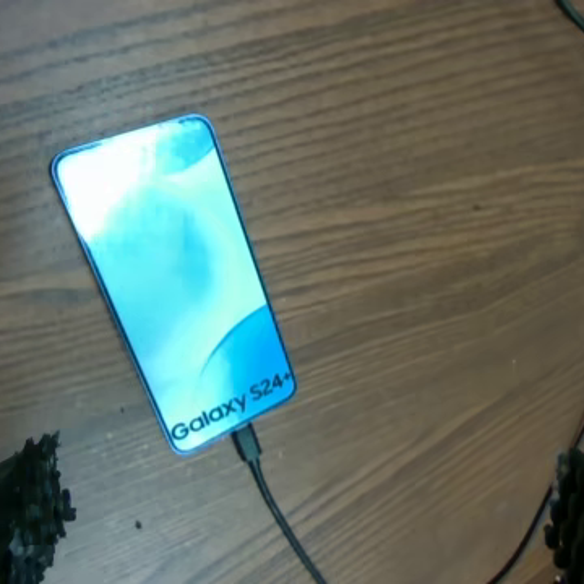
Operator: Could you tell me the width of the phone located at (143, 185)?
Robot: 7.4 cm
